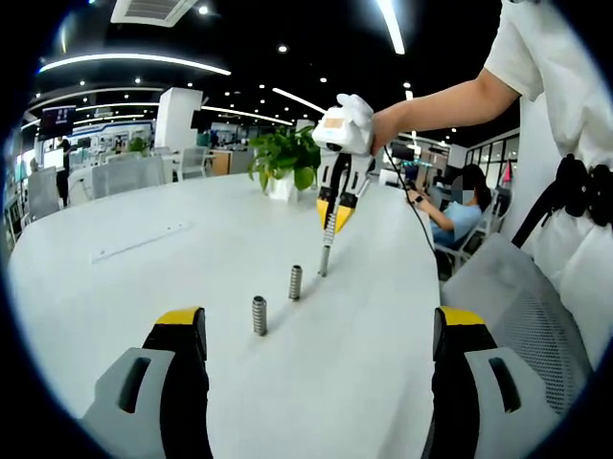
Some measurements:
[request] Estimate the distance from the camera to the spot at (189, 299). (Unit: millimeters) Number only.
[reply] 236
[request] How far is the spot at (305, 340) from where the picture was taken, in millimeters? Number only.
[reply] 217
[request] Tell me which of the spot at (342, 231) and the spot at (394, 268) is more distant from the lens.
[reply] spot at (342, 231)
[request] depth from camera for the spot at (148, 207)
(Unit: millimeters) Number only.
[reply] 518
